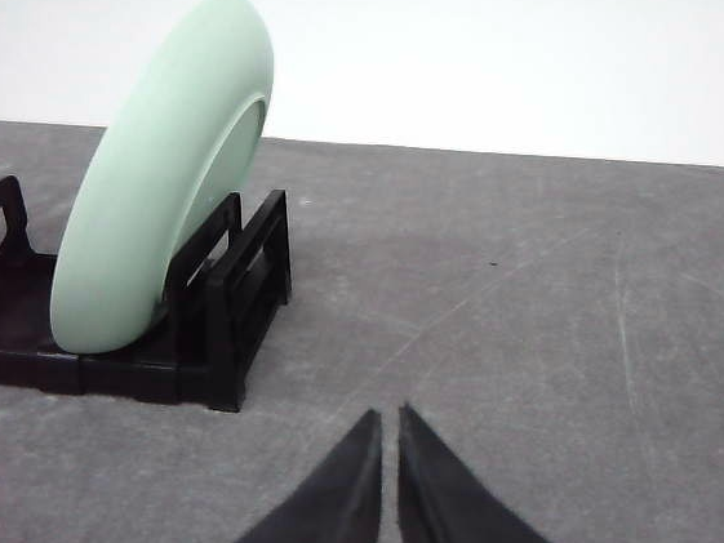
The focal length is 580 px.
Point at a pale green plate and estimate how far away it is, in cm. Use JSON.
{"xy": [176, 151], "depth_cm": 22.5}
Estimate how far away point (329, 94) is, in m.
0.676
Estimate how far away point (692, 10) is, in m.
0.607
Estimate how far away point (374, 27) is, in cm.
63.8
